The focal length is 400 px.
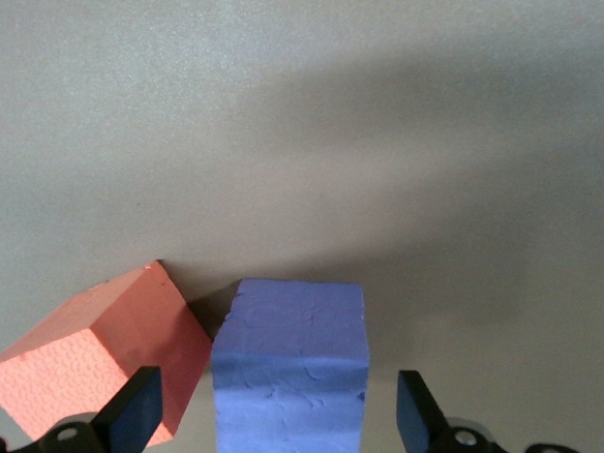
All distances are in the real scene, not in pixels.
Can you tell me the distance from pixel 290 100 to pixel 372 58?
0.038 meters

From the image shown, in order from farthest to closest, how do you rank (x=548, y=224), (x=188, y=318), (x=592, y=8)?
1. (x=188, y=318)
2. (x=548, y=224)
3. (x=592, y=8)

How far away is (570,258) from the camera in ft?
0.613

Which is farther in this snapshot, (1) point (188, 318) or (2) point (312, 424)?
(1) point (188, 318)

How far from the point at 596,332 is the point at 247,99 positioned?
0.206m

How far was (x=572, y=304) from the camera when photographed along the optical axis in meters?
0.195

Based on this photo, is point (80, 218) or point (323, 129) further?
point (80, 218)

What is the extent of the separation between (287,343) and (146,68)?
12.8cm

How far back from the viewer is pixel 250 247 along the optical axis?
7.73 inches

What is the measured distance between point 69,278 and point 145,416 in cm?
10.9

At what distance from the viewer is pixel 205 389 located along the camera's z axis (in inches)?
9.04

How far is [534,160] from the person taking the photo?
6.81 inches

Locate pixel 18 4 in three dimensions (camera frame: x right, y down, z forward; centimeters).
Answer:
(-11.5, -9.0, 16.6)

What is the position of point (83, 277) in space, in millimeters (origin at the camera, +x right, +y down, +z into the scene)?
(-115, 27, 209)

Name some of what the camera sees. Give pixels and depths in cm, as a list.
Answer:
- purple block [293, 371]: 15.0 cm
- orange-red block [100, 364]: 15.0 cm

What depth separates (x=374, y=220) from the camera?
0.187 metres

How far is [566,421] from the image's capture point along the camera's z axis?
0.723 feet

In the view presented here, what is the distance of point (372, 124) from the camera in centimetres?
17.2
